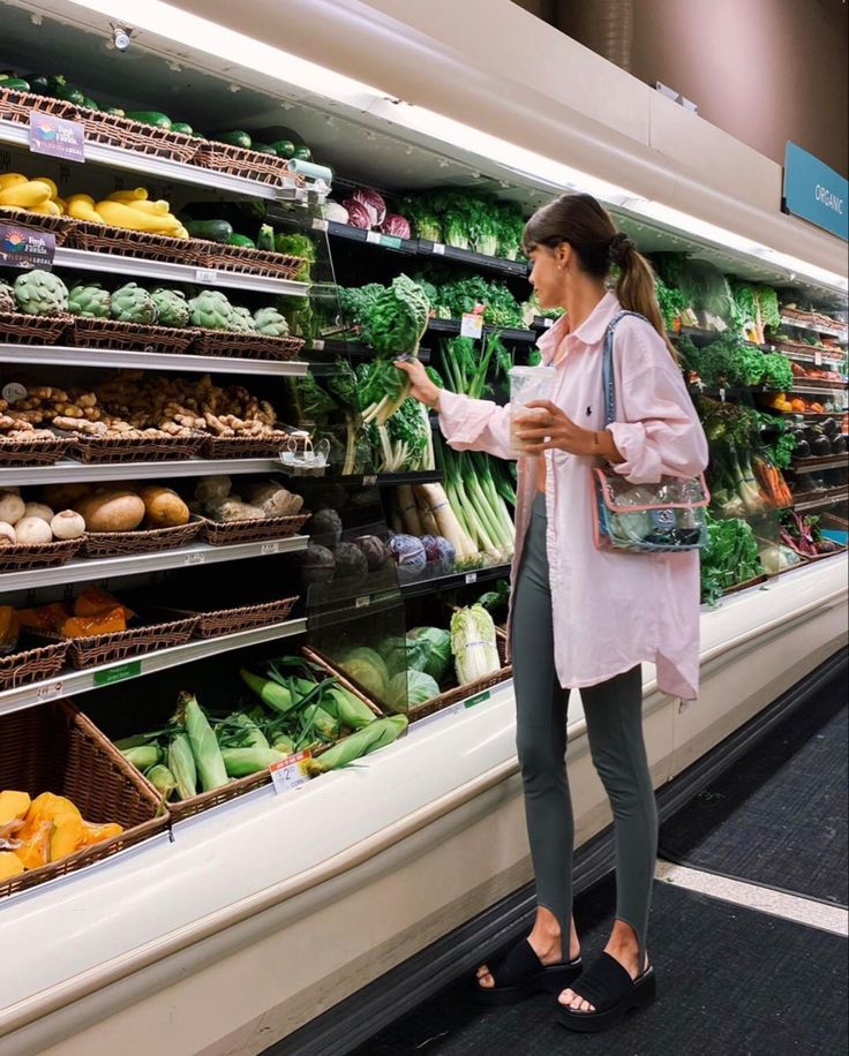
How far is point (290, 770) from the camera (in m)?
2.55
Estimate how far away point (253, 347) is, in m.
2.60
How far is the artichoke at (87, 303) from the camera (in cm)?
227.1
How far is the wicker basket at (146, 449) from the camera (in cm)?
234.4
